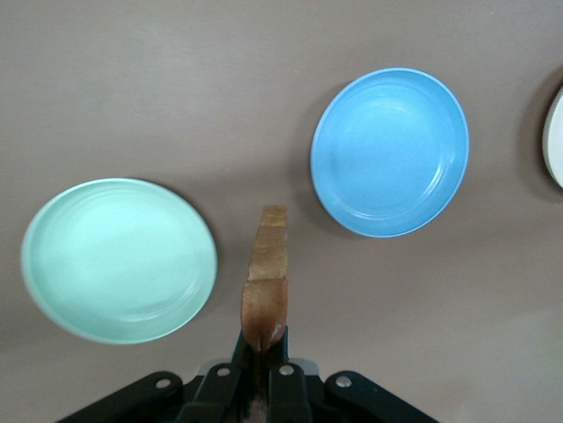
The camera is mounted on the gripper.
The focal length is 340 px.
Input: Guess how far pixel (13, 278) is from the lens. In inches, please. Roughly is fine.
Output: 15
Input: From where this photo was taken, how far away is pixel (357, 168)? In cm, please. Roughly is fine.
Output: 41
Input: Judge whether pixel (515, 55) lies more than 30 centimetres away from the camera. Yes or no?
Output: yes
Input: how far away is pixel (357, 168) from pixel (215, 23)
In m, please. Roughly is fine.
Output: 0.22
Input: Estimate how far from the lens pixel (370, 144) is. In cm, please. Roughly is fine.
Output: 41
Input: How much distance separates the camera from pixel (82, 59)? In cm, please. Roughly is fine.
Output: 34
